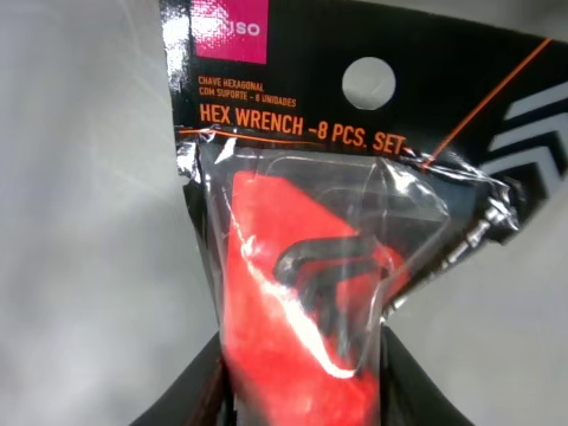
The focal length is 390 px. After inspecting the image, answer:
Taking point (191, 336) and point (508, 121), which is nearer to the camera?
point (508, 121)

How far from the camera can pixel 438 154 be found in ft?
0.330

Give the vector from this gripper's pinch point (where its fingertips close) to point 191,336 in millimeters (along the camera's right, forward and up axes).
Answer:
(-33, 26, -5)

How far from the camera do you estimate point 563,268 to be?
10.9 centimetres

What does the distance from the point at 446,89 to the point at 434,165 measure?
20 millimetres

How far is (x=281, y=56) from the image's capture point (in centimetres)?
9.9

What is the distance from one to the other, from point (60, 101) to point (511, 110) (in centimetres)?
12.6

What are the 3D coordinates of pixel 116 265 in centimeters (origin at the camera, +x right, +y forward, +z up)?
(-5.1, 12.0, -1.6)

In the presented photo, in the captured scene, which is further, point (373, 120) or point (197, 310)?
point (197, 310)

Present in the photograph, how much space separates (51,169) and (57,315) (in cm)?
4.6

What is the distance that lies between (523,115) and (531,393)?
0.086 metres

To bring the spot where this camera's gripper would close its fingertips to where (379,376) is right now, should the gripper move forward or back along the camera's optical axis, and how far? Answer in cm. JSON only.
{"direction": "back", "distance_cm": 1.9}

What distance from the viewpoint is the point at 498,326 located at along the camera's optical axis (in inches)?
4.45

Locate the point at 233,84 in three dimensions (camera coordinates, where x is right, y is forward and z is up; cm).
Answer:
(-1.3, 10.0, 3.3)

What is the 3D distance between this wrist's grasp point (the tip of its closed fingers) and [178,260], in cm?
4.7

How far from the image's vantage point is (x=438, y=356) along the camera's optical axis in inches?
4.56

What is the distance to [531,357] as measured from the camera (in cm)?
11.4

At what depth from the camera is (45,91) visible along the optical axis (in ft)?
0.373

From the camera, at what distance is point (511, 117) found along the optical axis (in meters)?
0.098

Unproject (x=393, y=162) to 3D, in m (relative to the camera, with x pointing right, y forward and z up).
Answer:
(0.029, 0.101, 0.013)

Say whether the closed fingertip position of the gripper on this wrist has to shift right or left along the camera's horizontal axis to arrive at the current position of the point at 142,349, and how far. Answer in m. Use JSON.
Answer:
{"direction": "left", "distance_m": 0.049}

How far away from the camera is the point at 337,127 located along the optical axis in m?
0.100

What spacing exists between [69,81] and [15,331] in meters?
0.080

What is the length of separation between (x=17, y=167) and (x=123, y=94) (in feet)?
0.129
